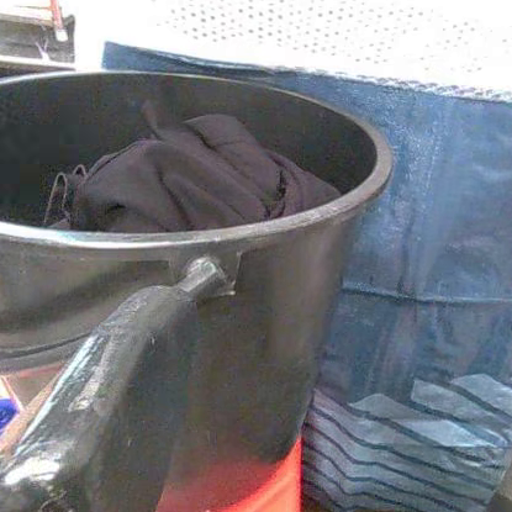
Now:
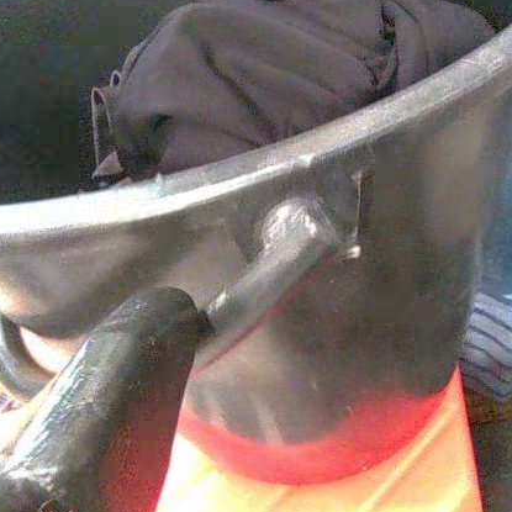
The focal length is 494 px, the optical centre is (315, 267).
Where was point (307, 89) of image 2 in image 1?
[222, 210]
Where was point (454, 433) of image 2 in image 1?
[286, 500]
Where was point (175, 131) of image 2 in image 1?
[123, 216]
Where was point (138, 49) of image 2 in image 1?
[109, 157]
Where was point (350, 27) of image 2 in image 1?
[258, 179]
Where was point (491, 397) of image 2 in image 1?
[332, 510]
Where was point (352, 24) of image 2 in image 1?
[259, 177]
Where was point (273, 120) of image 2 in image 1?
[195, 224]
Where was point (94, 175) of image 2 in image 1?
hidden
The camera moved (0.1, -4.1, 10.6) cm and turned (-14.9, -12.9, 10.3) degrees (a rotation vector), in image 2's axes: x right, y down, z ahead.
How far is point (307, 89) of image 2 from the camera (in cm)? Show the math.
In image 1: (222, 210)
Lens distortion: small
Corrected for the turn = (222, 210) rotated by (14.9, 12.9, -10.3) degrees = (311, 84)
Disparity in y = 84 - 89 = -5 px, too small to triangulate
Depth ≈ 23.4 cm
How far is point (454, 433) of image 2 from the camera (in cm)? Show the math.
In image 1: (286, 500)
Lens distortion: small
Corrected for the turn = (286, 500) rotated by (14.9, 12.9, -10.3) degrees = (425, 352)
Disparity in y = 352 - 433 = -81 px
Pixels from centre = 352 - 267 = 85 px
Depth = (focal length × move down - pixels from centre × move ahead) / disparity = (494 × (-4.1) - 85 × 10.6) / (-81) = (-2025.4 - 901) / (-81) = -2926.4 / (-81) = 36.1 cm
